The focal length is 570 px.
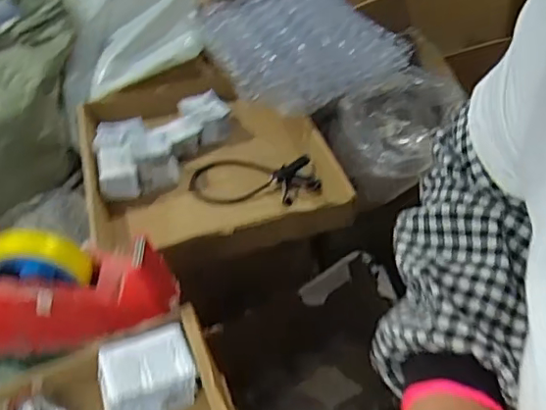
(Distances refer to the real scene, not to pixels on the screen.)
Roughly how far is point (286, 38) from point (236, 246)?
1.262ft

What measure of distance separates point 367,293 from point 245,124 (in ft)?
1.253

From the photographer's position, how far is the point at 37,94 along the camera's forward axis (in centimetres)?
124.3

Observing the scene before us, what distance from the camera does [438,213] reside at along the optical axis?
1.155 feet

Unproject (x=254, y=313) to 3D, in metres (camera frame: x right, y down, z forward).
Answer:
(-0.033, 0.189, 0.999)

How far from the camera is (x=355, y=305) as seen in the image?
1047 millimetres

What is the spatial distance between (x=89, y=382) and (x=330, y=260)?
23.61 inches

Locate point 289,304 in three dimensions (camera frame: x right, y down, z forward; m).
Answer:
(0.029, 0.178, 1.026)

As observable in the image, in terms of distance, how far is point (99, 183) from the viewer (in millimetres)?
851

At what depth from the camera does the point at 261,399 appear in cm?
110.2

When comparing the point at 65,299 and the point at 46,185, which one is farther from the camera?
the point at 46,185

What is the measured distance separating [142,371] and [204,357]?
0.175 feet

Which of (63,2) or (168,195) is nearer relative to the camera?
(168,195)

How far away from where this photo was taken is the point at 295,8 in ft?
3.304

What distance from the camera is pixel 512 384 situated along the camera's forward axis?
0.282 metres

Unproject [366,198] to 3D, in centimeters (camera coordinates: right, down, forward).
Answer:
(16.0, -1.2, 97.8)

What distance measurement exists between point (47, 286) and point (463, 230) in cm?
36.6

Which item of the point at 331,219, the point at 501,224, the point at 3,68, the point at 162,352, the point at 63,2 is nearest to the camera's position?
the point at 501,224

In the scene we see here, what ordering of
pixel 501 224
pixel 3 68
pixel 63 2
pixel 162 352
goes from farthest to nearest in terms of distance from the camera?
1. pixel 63 2
2. pixel 3 68
3. pixel 162 352
4. pixel 501 224

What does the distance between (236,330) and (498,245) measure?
723 millimetres

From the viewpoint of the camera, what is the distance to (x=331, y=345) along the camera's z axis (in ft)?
3.406

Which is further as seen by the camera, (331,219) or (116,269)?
(331,219)

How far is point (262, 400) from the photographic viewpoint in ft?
3.619
